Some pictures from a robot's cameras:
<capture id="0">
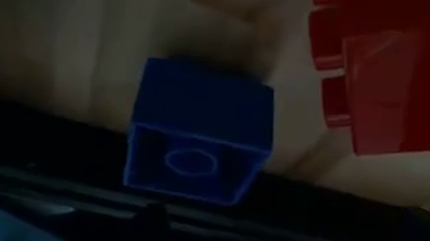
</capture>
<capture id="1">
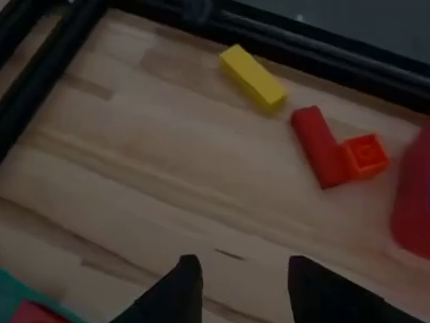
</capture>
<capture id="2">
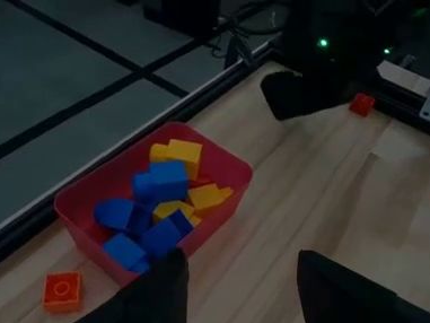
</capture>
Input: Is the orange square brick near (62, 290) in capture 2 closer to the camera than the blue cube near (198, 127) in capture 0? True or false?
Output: False.
